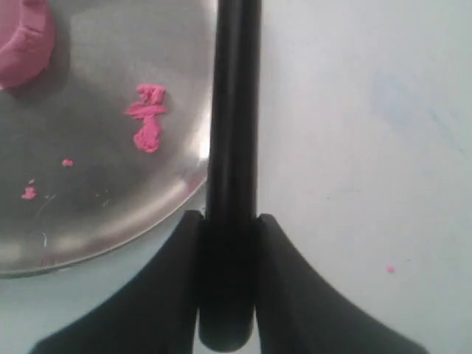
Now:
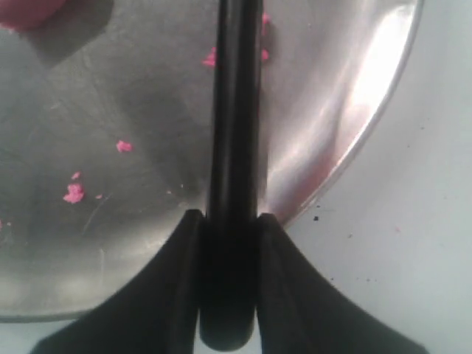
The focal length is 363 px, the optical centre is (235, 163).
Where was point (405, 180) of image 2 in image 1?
[266, 206]
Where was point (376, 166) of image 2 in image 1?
hidden
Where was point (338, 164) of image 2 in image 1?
hidden
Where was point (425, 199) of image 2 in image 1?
[281, 219]
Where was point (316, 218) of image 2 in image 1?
hidden
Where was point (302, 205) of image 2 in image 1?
hidden
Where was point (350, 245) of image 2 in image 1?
hidden
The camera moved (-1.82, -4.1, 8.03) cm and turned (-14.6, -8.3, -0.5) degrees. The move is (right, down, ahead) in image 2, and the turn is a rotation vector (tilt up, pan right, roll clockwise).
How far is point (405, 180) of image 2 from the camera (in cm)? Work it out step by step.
In image 1: (266, 206)
Lens distortion: small
Without the rotation = (266, 206) rotated by (14.6, 8.3, 0.5) degrees = (320, 113)
Shift in x = 320 - 405 = -85 px
Pixels from centre = 320 - 235 = 85 px
Depth = (focal length * move right - pixels from centre * move ahead) / shift = (363 * (-1.82) - 85 * 8.03) / (-85) = (-660.66 - 682.55) / (-85) = -1343.21 / (-85) = 15.8 cm
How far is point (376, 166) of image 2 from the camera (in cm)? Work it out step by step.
In image 1: hidden, so can't triangulate
Depth by eye: about 15.8 cm
